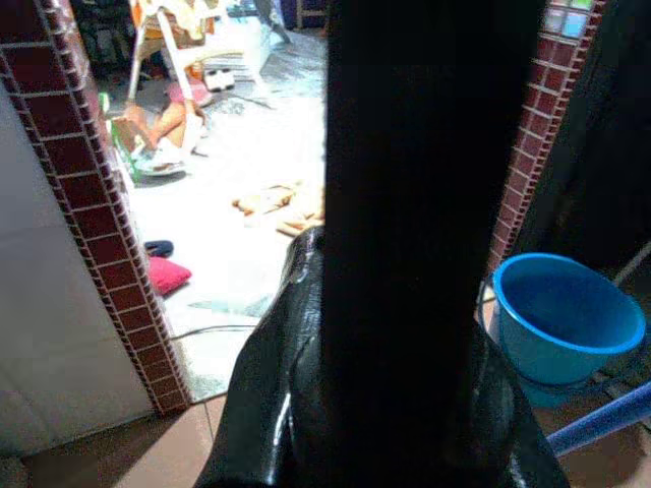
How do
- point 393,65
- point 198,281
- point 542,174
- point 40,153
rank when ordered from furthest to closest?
point 198,281
point 542,174
point 40,153
point 393,65

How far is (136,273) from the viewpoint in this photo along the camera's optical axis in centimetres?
65.0

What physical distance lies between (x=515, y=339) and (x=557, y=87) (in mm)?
522

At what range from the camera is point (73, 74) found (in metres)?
0.47

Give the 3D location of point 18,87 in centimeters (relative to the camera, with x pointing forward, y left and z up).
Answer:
(45.0, 33.4, 16.5)

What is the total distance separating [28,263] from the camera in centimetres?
58.5

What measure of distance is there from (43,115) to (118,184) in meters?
0.14

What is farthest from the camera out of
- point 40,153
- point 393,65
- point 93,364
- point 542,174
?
point 542,174

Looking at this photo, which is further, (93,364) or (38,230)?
(93,364)

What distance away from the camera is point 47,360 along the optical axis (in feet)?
2.32

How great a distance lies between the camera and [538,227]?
41.78 inches

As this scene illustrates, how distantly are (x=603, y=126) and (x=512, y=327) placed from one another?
50.2 centimetres

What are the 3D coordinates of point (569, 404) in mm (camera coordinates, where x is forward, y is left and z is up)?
(917, -528, -358)

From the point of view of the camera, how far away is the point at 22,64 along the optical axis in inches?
17.26

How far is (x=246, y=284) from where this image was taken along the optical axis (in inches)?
46.90

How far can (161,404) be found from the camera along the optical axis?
0.87m

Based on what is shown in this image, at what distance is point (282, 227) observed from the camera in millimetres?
1380

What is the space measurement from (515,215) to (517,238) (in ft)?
0.22

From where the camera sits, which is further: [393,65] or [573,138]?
[573,138]

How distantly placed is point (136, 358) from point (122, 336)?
0.220 ft

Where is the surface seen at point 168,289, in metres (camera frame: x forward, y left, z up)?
(1.139, 0.439, -0.130)

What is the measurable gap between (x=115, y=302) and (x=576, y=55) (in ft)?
3.13

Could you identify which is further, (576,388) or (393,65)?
(576,388)
